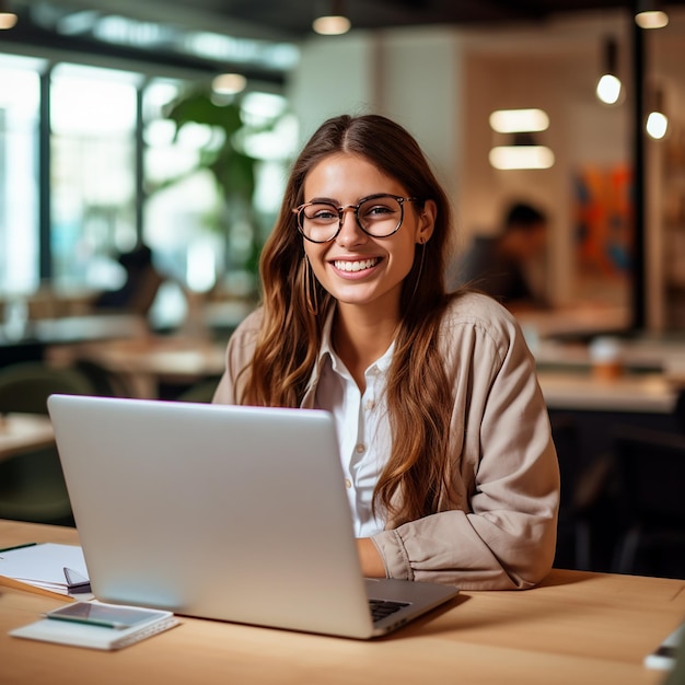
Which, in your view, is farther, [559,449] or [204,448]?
[559,449]

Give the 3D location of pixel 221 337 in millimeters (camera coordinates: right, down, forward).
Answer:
(-741, -30, 7234)

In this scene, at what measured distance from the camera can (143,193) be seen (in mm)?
12516

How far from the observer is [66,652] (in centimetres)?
143

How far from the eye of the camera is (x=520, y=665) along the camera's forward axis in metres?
1.36

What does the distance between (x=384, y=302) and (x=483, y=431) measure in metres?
0.31

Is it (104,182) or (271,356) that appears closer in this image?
(271,356)

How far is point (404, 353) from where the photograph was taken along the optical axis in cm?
194

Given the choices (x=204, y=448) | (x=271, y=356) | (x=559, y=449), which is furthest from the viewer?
(x=559, y=449)

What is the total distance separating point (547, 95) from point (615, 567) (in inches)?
316

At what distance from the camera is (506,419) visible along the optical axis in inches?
70.9

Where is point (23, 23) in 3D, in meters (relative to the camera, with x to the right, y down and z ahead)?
(-2.68, -2.68, 9.91)

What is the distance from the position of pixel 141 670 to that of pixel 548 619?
1.76ft

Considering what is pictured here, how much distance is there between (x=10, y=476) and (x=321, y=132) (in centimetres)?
260

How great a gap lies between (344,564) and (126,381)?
4.39 metres

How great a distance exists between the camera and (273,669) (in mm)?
1361

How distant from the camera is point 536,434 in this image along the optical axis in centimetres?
180

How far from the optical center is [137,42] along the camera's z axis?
1103cm

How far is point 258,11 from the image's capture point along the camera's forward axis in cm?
948

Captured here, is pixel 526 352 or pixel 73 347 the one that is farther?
pixel 73 347

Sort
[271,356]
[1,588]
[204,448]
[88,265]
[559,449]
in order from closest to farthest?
[204,448], [1,588], [271,356], [559,449], [88,265]

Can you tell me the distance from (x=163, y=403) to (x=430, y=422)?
0.57 m

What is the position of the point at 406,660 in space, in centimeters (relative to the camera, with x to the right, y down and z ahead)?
(7, 37, 138)
